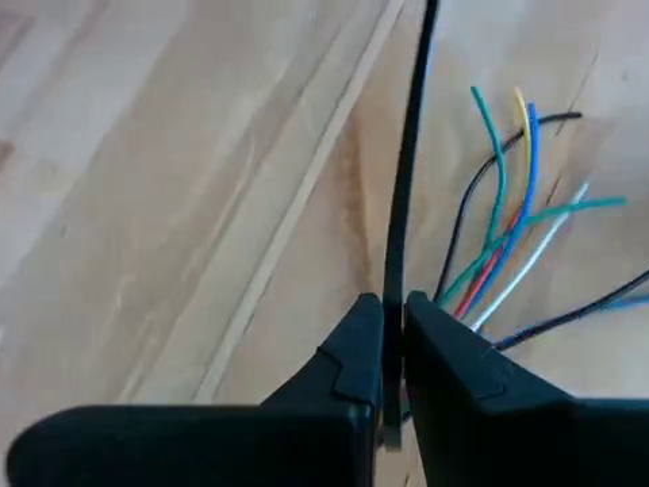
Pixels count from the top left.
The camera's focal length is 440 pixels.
Find the depth of the surface at (629, 295). A rough figure will do. Reply in plain English.
153 millimeters.
Find the depth of the surface at (252, 334). A rough figure will do. Reply in plain English.
Somewhere near 162 millimeters.
Looking at this photo, what's the depth of the surface at (65, 240)? A rough figure will do. Reply in plain English.
Roughly 180 millimeters.
